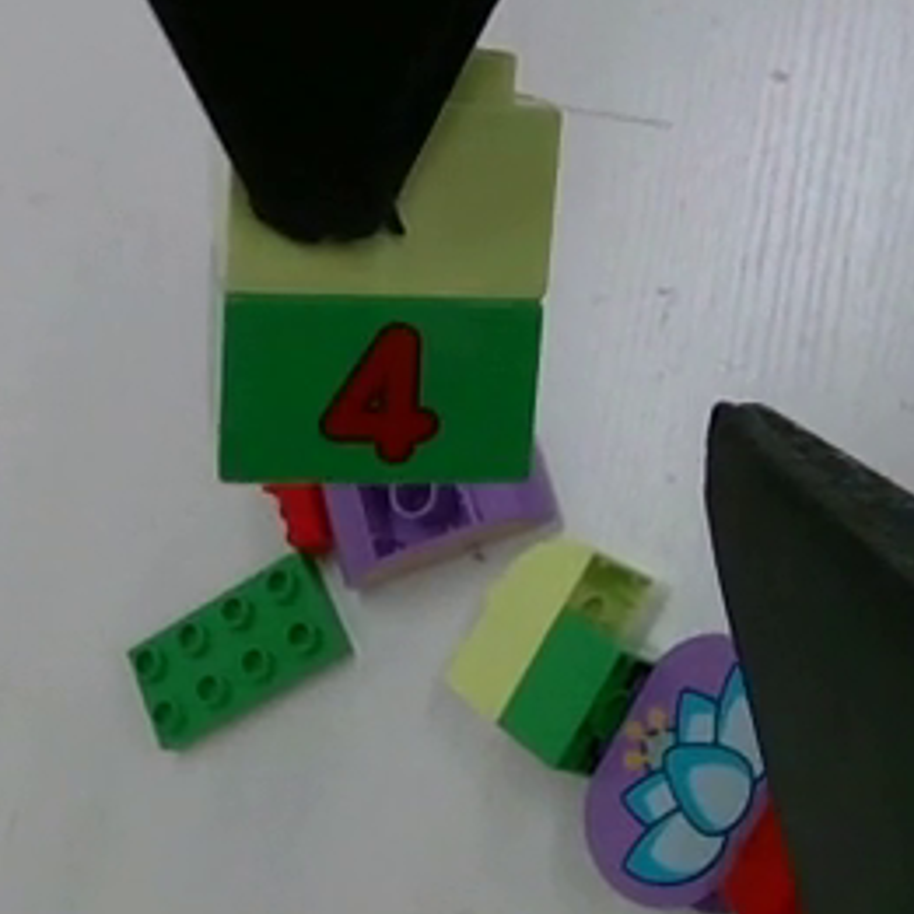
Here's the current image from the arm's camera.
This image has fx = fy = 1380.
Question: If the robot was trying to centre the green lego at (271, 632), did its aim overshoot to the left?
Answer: no

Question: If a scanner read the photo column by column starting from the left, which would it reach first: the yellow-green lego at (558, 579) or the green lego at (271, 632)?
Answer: the green lego

